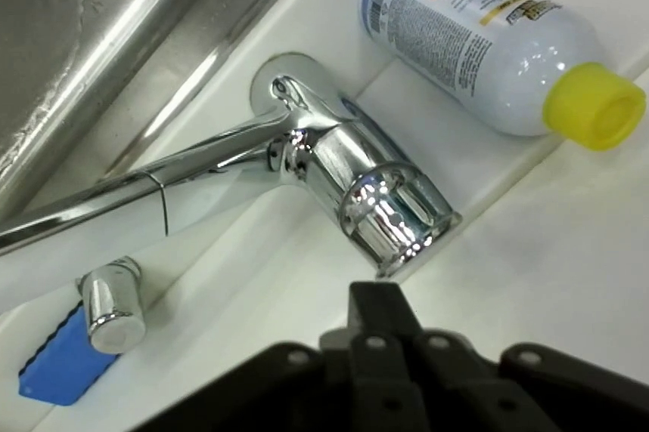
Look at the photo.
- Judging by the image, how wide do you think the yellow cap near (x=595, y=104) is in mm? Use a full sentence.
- Measured across, the yellow cap near (x=595, y=104) comes to 40mm.
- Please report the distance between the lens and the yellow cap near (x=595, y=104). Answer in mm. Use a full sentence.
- The camera sees the yellow cap near (x=595, y=104) at a depth of 244mm.
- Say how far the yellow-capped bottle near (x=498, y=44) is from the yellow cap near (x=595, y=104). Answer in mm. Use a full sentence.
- Measured in 3D, the distance from the yellow-capped bottle near (x=498, y=44) to the yellow cap near (x=595, y=104) is 55mm.
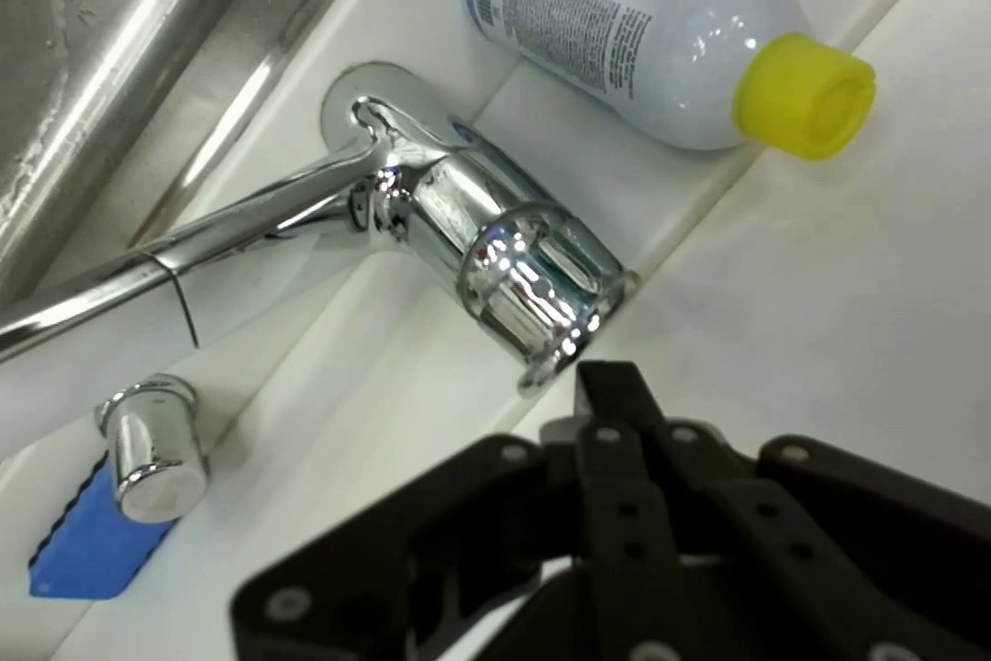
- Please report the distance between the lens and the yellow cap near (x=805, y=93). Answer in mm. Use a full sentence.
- The camera sees the yellow cap near (x=805, y=93) at a depth of 203mm.
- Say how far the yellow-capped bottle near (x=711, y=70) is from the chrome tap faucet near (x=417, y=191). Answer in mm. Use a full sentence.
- Measured in 3D, the distance from the yellow-capped bottle near (x=711, y=70) to the chrome tap faucet near (x=417, y=191) is 111mm.
